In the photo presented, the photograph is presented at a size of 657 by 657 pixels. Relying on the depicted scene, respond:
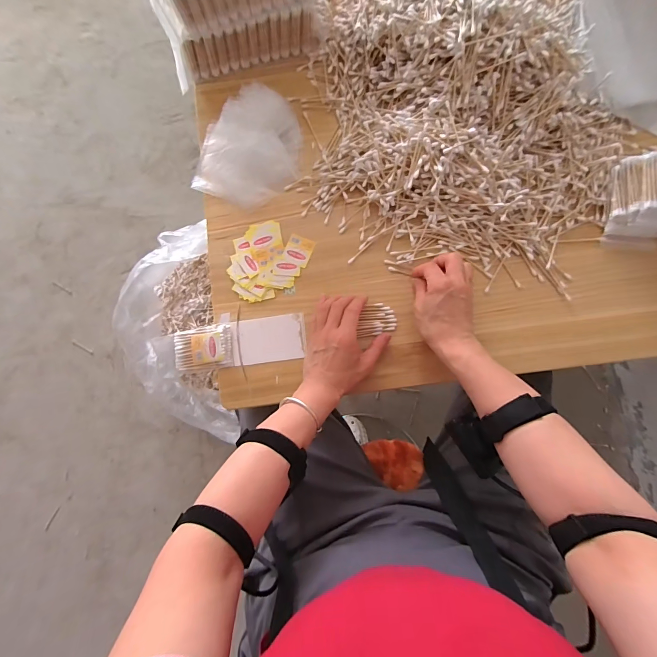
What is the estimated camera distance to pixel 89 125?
3.812 feet

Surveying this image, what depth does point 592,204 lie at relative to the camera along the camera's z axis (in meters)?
0.461

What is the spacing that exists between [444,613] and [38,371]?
131.0cm

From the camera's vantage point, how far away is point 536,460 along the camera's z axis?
1.034ft

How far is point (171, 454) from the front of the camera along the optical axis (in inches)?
38.80

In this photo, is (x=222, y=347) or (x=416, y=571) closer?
(x=416, y=571)

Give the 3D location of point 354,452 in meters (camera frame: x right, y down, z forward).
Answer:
(0.037, 0.179, 0.502)

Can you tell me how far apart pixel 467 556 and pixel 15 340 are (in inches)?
54.93

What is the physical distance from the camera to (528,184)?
1.521 ft

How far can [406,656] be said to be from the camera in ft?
0.684

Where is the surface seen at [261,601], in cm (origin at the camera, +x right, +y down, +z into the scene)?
(-7.5, 30.4, 38.4)

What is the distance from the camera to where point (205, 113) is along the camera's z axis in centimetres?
57.5

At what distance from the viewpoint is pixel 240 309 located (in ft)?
1.576

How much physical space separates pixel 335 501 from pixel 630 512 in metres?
0.273

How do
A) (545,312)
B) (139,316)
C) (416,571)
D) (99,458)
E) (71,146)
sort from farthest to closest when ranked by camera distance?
(71,146), (99,458), (139,316), (545,312), (416,571)

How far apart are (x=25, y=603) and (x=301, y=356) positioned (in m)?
1.267

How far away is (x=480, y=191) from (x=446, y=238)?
2.64 inches

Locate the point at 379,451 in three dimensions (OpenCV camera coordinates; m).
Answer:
(0.074, 0.181, 0.515)

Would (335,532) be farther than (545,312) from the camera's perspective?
No

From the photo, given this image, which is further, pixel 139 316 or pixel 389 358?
pixel 139 316

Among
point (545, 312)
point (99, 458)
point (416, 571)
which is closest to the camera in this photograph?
point (416, 571)

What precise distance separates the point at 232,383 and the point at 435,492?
296mm

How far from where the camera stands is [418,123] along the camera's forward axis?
447mm
